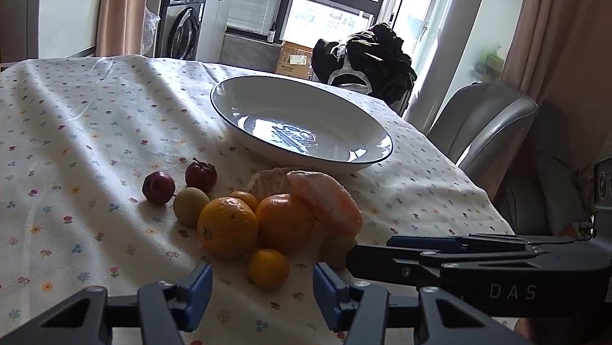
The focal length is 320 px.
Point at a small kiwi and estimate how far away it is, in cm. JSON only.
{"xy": [187, 206], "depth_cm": 21.3}
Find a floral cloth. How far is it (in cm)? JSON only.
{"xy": [36, 210], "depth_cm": 18.9}
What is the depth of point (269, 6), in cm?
252.2
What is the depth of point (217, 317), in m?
0.169
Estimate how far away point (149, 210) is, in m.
0.220
